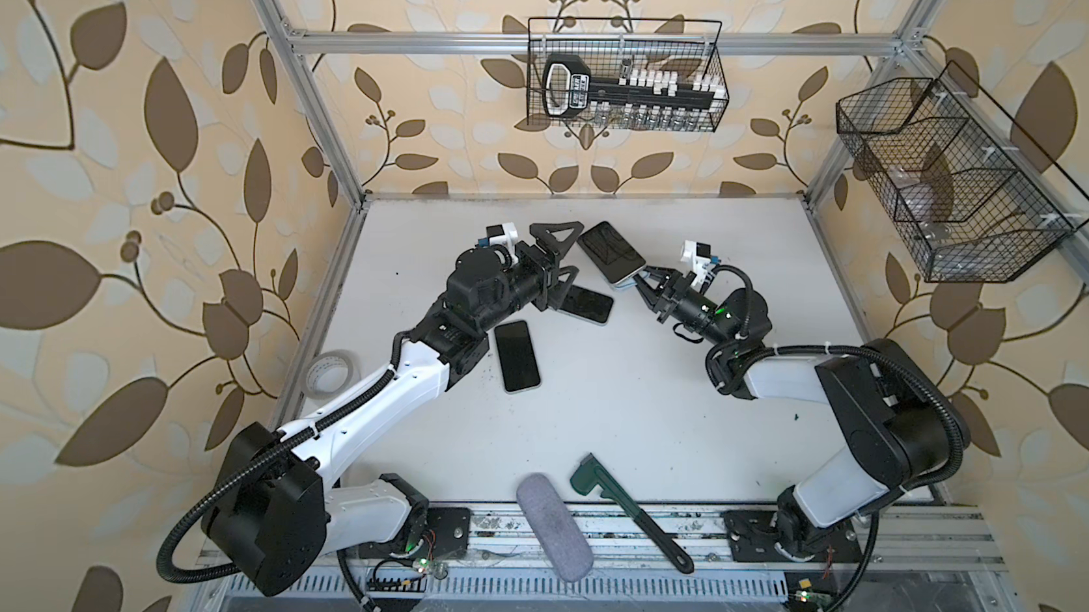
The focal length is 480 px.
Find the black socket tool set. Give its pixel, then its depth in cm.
(634, 98), 85.0 cm
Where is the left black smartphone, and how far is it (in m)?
(519, 361), 0.931 m
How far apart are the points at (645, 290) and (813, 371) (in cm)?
29.4
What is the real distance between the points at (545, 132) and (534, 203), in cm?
20.3
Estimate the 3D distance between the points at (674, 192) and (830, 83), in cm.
41.4
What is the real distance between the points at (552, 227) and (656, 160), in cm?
58.1
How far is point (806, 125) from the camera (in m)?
1.090
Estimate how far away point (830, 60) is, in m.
0.974
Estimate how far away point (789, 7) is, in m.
0.890
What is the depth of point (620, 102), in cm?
86.8
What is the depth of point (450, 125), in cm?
110.1
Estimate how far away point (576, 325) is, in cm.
99.7
